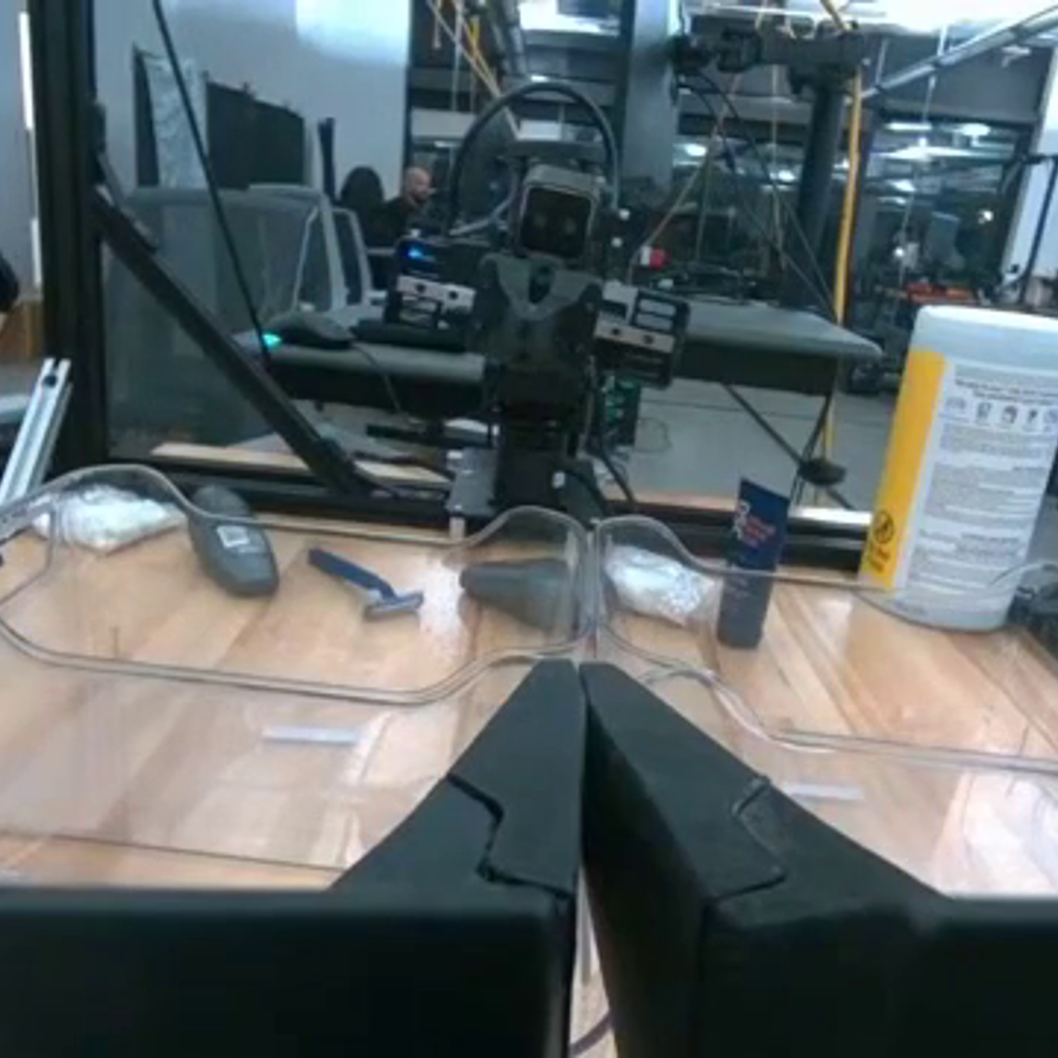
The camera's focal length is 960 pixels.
Okay, and how long is the yellow-and-white cylinder?
about 0.21 m
